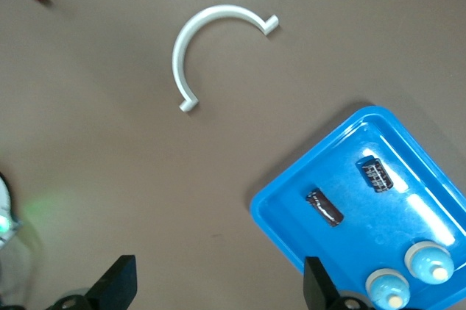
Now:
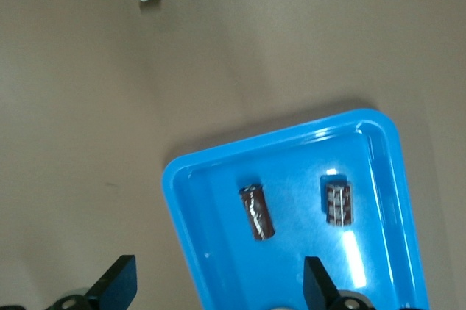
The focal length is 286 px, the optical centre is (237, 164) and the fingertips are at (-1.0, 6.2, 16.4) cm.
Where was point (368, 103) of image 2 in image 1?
[362, 102]
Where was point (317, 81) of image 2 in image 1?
[322, 104]
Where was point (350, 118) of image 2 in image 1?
[355, 118]
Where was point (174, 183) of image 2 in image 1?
[260, 213]
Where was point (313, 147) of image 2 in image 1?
[340, 147]
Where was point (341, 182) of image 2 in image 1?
[372, 161]
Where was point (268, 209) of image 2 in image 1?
[331, 202]
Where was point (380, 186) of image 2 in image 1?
[400, 151]
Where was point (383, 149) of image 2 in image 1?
[389, 127]
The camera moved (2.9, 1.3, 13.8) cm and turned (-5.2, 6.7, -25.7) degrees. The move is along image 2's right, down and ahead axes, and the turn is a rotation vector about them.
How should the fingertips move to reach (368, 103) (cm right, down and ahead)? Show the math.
Same point in image 1: (362, 102)
Lens distortion: small
With the camera's turn undone = (362, 102) rotated by (5.2, -6.7, 25.7) degrees = (346, 130)
Parallax in y = 130 − 103 = 27 px
Pixels from centre = 130 − 164 = -34 px
Depth = (focal length × move down − pixels from centre × move ahead) / parallax = (286 × 1.3 − (-34) × 13.8) / 27 = (371.8 − (-469.2)) / 27 = 841 / 27 = 31.1 cm
Right of the camera = (x − centre x) × depth / focal length = (368 − 237) × 31.1 / 286 = 14.2 cm
Down from the camera = (y − centre y) × depth / focal length = (103 − 164) × 31.1 / 286 = -6.6 cm
From the fingertips = (right, down, depth) − fingertips = (14.2, -6.6, 31.1) − (-1.0, 6.2, 16.4) = (15.2, -12.8, 14.7) cm
If I closed now, would that point be between the fingertips? no
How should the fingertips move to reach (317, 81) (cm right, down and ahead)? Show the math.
Same point in image 1: (322, 104)
Lens distortion: small
With the camera's turn undone = (322, 104) rotated by (5.2, -6.7, 25.7) degrees = (312, 115)
Parallax in y = 115 − 81 = 34 px
Pixels from centre = 115 − 164 = -49 px
Depth = (focal length × move down − pixels from centre × move ahead) / parallax = (286 × 1.3 − (-49) × 13.8) / 34 = (371.8 − (-676.2)) / 34 = 1048 / 34 = 30.8 cm
Right of the camera = (x − centre x) × depth / focal length = (317 − 237) × 30.8 / 286 = 8.6 cm
Down from the camera = (y − centre y) × depth / focal length = (81 − 164) × 30.8 / 286 = -8.9 cm
From the fingertips = (right, down, depth) − fingertips = (8.6, -8.9, 30.8) − (-1.0, 6.2, 16.4) = (9.6, -15.1, 14.4) cm
If I closed now, would that point be between the fingertips? no
